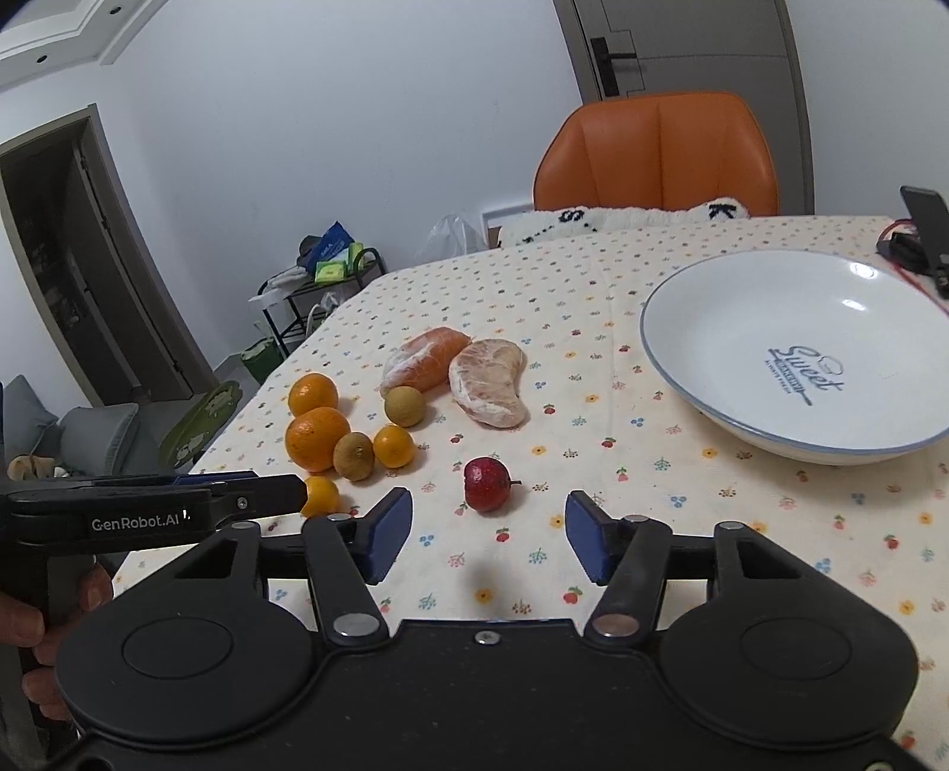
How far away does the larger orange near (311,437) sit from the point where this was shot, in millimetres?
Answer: about 252 mm
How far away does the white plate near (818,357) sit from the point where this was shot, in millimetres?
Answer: about 214 mm
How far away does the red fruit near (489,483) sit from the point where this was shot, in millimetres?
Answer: about 201 mm
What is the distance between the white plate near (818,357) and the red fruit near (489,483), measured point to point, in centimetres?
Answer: about 21.0 cm
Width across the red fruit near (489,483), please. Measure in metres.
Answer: about 0.025 m
